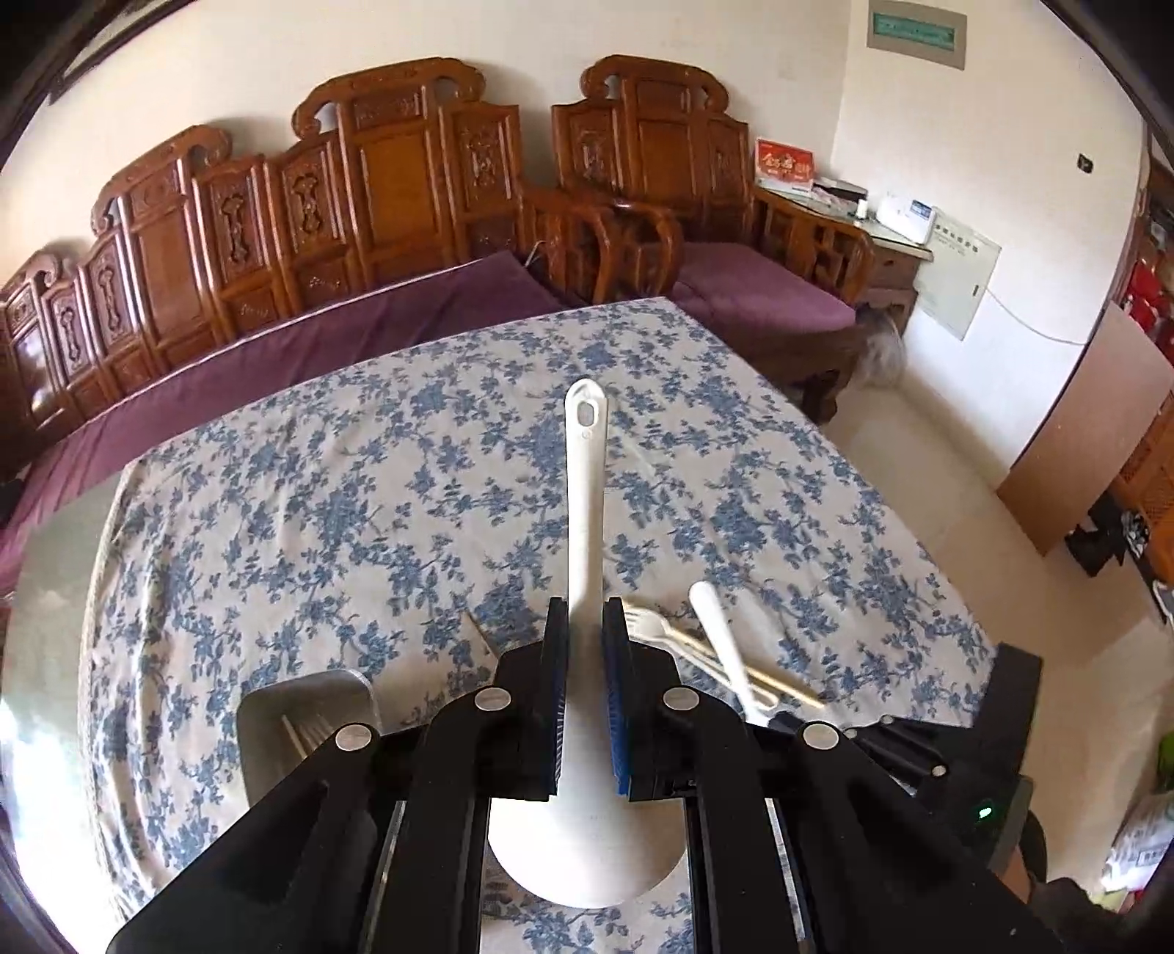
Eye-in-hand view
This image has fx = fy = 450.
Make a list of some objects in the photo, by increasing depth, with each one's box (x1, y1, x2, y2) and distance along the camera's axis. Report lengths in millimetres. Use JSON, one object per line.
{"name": "gray plastic container", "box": [236, 669, 383, 806], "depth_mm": 279}
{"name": "blue floral tablecloth", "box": [80, 299, 992, 954], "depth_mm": 410}
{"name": "purple seat cushion", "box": [669, 243, 856, 343], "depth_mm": 951}
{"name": "carved wooden armchair", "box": [552, 55, 873, 422], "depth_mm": 1061}
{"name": "red box", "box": [755, 139, 815, 192], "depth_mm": 1200}

